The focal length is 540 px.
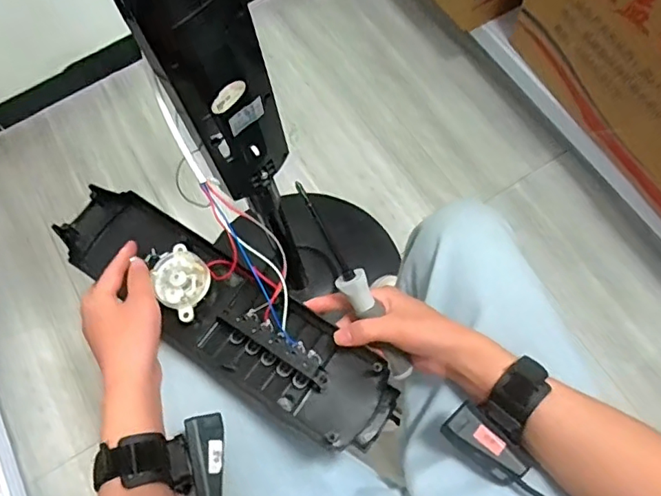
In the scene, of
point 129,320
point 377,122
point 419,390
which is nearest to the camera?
point 129,320

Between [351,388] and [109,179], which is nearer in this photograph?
[351,388]

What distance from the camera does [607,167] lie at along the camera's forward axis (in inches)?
40.69

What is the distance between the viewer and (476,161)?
119.7 centimetres

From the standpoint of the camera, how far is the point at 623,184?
1.021 metres

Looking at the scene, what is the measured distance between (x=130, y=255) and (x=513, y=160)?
0.898 meters

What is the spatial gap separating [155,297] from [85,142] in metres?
1.006

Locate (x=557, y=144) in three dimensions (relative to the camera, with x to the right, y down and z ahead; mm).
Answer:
(477, -218, 1131)

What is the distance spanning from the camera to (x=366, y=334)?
0.448 m

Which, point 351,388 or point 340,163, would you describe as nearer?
point 351,388

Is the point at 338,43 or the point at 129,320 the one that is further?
the point at 338,43

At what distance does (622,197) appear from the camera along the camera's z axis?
1048 millimetres

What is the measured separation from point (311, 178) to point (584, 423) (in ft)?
2.963

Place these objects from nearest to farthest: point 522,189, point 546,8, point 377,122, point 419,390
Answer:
point 419,390 < point 546,8 < point 522,189 < point 377,122

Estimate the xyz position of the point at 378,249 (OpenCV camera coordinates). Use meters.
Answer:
(0.097, 0.004, 1.095)

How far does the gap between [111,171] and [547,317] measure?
1.017m

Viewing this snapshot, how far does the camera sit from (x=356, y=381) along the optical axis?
18.51 inches

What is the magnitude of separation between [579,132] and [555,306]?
1.132 ft

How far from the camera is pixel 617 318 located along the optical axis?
1053 millimetres

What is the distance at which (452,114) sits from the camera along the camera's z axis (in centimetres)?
123.2

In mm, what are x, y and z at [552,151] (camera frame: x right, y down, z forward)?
(474, -206, 1148)

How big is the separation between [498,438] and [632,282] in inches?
31.35

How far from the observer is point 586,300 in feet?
3.540
